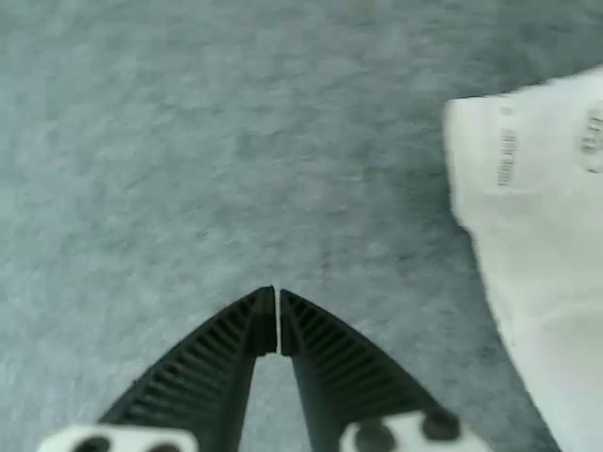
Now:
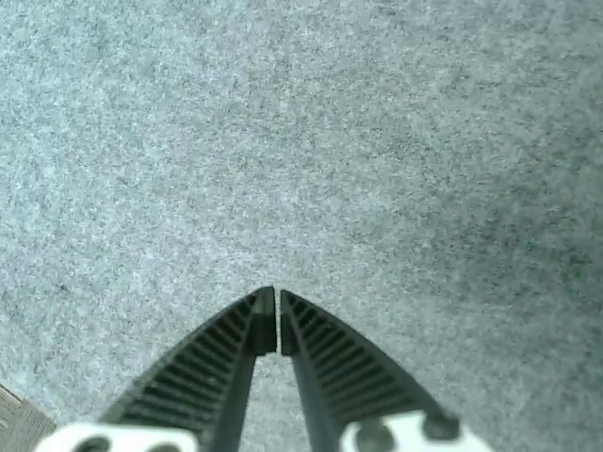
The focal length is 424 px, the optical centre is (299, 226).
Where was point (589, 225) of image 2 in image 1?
[399, 222]
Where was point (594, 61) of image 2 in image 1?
[347, 82]
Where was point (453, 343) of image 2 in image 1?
hidden
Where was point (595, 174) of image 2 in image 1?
[386, 177]
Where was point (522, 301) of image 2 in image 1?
[374, 310]
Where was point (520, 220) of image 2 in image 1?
[343, 240]
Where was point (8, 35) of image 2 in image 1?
out of view
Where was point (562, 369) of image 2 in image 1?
[431, 357]
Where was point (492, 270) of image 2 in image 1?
[339, 293]
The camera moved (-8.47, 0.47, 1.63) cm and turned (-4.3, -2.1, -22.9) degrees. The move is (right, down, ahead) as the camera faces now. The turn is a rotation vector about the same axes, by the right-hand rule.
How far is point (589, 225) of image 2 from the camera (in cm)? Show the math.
Match in image 1: (399, 222)
Lens distortion: small
Corrected for the turn = (399, 222) rotated by (4.3, 2.1, 22.9) degrees = (415, 234)
Parallax in x = 415 - 589 = -174 px
Pixels from centre = 415 - 299 = 116 px
Depth = (focal length × move right - pixels from centre × move ahead) / parallax = (424 × (-8.47) - 116 × 1.63) / (-174) = (-3591.28 - 189.08) / (-174) = -3780.36 / (-174) = 21.7 cm
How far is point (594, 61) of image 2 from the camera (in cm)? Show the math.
Match in image 1: (347, 82)
Lens distortion: small
Corrected for the turn = (347, 82) rotated by (4.3, 2.1, 22.9) degrees = (424, 80)
Parallax in x = 424 - 594 = -170 px
Pixels from centre = 424 - 299 = 125 px
Depth = (focal length × move right - pixels from centre × move ahead) / parallax = (424 × (-8.47) - 125 × 1.63) / (-170) = (-3591.28 - 203.75) / (-170) = -3795.03 / (-170) = 22.3 cm
